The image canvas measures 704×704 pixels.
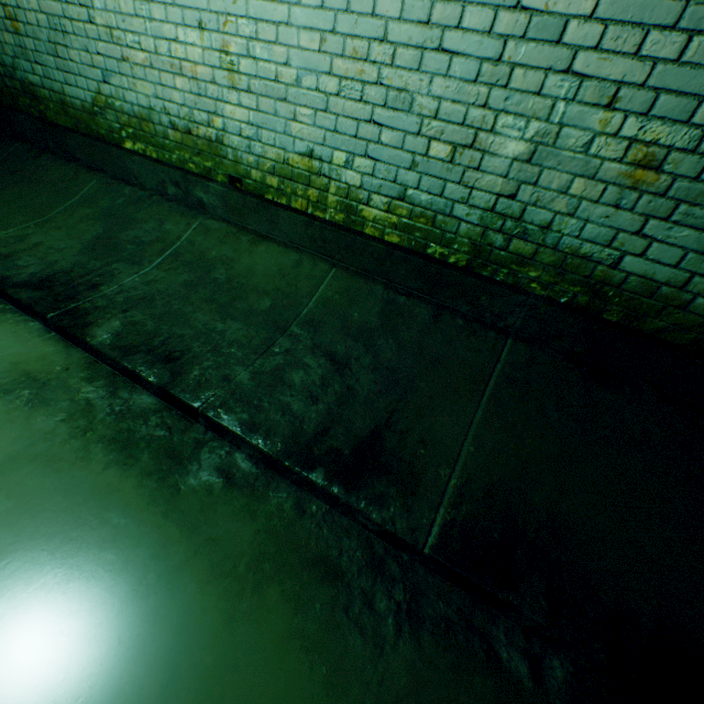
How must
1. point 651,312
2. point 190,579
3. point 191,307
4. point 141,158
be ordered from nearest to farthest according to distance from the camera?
point 190,579, point 651,312, point 191,307, point 141,158

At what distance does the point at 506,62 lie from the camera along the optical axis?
5.53ft

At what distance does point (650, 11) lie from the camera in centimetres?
140

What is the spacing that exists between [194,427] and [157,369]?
41 centimetres

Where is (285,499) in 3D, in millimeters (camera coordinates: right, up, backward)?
(-309, -686, -1632)

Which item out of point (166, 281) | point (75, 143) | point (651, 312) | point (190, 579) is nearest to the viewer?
point (190, 579)

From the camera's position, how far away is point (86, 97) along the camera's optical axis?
312cm

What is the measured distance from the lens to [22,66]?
3324mm

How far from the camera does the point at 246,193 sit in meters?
2.76

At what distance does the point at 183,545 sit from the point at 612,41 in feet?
9.03

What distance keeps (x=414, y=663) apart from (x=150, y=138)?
3930mm

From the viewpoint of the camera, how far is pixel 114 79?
2.87 meters

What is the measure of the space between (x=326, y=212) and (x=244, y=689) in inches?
99.8

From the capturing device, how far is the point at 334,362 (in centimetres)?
214

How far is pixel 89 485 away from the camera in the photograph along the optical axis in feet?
5.06

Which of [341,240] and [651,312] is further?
[341,240]

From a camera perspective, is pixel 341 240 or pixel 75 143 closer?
pixel 341 240

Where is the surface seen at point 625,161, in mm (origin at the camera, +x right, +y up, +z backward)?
(1288, 899, -1658)

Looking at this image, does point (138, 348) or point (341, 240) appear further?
point (341, 240)

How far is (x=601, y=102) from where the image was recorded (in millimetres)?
1602

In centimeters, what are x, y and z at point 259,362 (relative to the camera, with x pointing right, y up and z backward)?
(-55, -6, -209)

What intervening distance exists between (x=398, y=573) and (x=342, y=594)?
25cm

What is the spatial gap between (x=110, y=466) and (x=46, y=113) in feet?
13.0
